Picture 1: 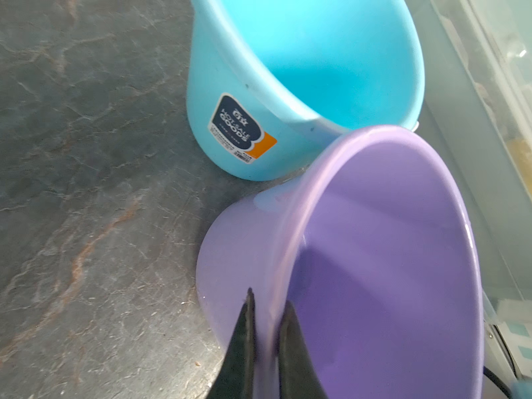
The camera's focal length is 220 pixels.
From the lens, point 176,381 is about 226mm away.
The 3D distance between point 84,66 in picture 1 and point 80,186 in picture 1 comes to 130mm.
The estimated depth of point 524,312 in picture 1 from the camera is 289mm.
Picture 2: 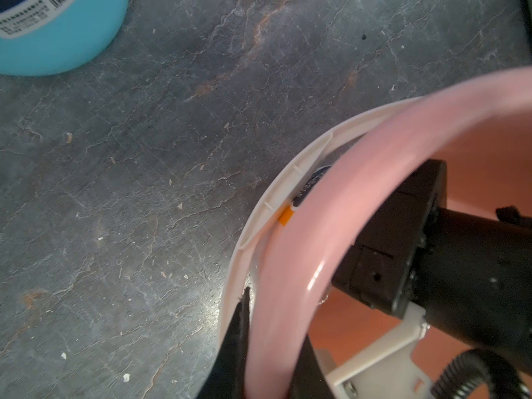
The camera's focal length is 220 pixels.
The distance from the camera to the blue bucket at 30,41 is 140mm.
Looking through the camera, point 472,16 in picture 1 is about 224mm away.
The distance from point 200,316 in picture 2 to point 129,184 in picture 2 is 144mm.
